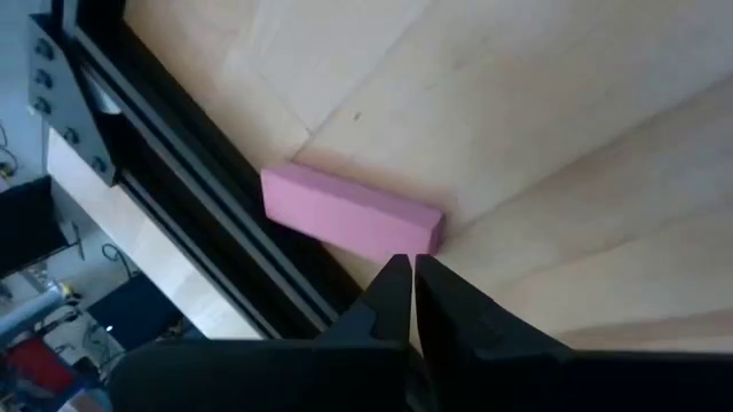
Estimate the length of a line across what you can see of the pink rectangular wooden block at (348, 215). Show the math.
Physical size ~ 2.7 cm
Opposite edges: (338, 247), (358, 184)
Apparent size = sqrt((358 - 338)**2 + (247 - 184)**2) = 66 px
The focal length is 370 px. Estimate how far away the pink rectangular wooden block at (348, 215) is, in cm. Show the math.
Distance = focal length * physical size / apparent size = 370 * 2.7 / 66 = 15.1 cm
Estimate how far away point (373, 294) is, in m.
0.077
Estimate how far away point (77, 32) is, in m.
0.153
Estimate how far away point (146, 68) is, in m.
0.165
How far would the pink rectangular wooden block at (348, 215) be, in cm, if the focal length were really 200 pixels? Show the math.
Distance = focal length * physical size / apparent size = 200 * 2.7 / 66 = 8.2 cm
